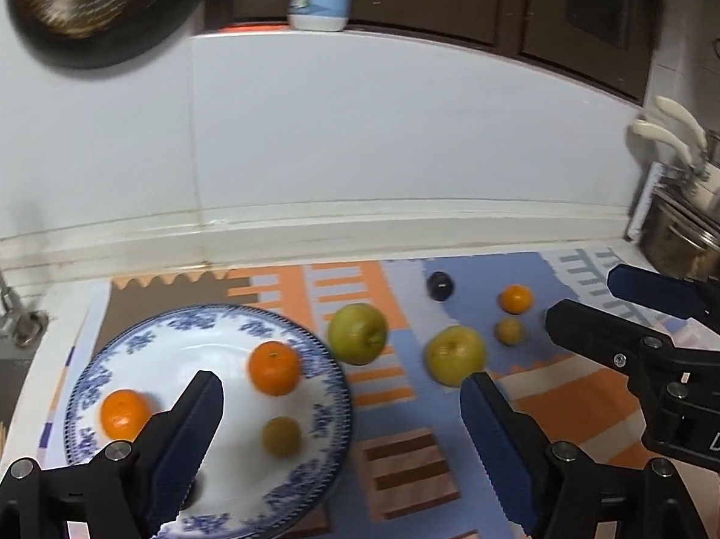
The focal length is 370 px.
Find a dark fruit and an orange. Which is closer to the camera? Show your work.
Dark fruit: at (438, 284), depth ≈ 36.5 cm
Orange: at (273, 363), depth ≈ 25.5 cm
Compare the depths: 25.5 < 36.5
Closer: orange
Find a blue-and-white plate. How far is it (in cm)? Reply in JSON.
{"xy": [249, 493], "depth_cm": 19.8}
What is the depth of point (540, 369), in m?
0.301
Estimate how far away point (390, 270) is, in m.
0.407
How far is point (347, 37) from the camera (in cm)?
30.5
